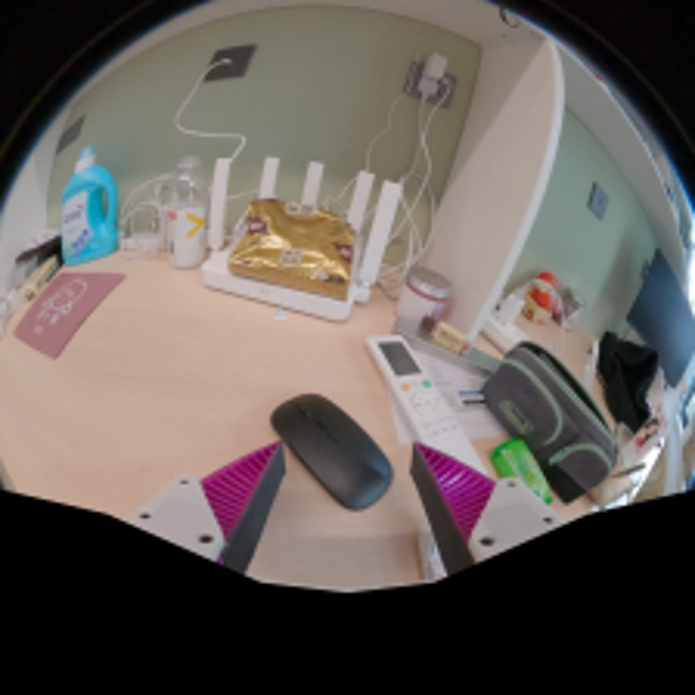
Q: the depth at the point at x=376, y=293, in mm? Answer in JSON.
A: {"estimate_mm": 440}
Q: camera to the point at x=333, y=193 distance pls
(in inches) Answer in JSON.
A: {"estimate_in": 17.4}
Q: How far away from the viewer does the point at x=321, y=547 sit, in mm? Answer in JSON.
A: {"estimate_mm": 152}
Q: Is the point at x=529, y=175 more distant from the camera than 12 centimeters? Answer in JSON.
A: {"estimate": true}
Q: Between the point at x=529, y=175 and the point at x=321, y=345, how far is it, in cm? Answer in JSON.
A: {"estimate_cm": 33.3}
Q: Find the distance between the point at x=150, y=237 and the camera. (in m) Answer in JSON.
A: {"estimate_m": 0.396}
